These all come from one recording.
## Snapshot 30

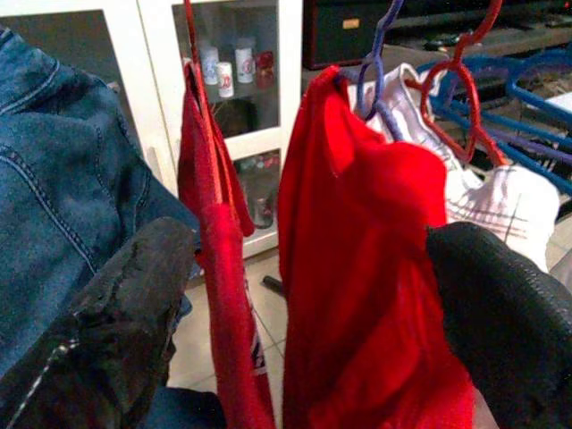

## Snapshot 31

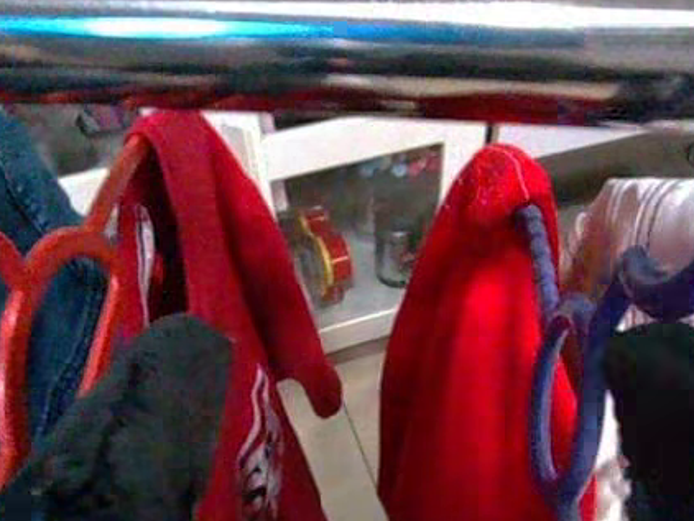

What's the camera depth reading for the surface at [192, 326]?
4.0 inches
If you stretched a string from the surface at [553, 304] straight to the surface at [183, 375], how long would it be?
6.1 inches
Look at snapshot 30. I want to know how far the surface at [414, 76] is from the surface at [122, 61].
24.8 inches
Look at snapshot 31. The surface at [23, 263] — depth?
6.6 inches
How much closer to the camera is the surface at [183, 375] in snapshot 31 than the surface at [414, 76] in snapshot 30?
7.7 inches
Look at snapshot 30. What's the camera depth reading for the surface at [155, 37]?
27.9 inches
